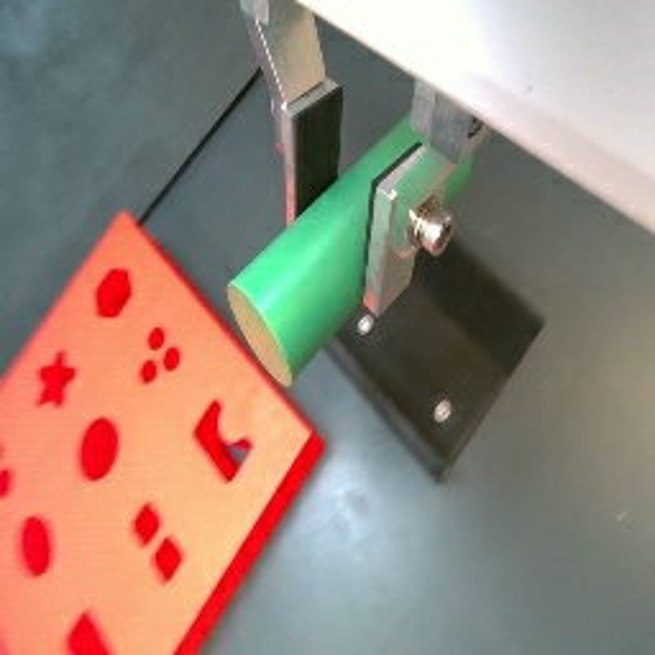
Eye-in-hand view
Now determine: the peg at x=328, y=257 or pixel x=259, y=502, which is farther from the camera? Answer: pixel x=259, y=502
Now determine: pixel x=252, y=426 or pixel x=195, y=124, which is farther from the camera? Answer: pixel x=195, y=124
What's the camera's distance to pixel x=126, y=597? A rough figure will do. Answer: I'd say 27 cm.
